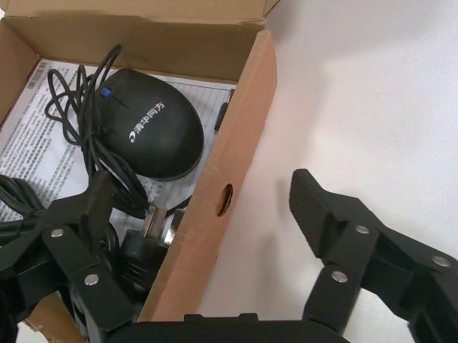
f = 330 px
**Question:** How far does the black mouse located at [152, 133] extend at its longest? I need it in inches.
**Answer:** 3.4 in

